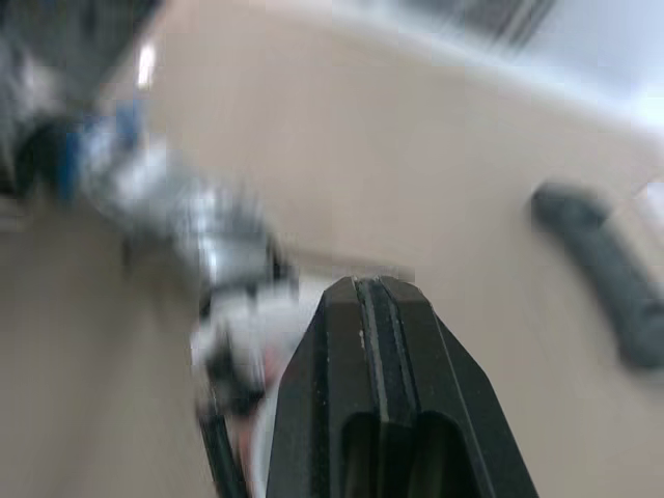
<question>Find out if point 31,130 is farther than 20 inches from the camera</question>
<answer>no</answer>
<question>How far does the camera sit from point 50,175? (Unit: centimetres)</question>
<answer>About 27.6 centimetres from the camera.</answer>
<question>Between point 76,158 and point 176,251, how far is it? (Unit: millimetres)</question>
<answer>Estimated: 84 millimetres.</answer>
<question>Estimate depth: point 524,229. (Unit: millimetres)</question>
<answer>Point 524,229 sits about 435 millimetres away.</answer>
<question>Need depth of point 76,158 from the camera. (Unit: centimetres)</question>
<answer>Point 76,158 sits about 25.4 centimetres away.</answer>
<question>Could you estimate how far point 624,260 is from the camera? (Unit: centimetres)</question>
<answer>That's 41.5 centimetres.</answer>
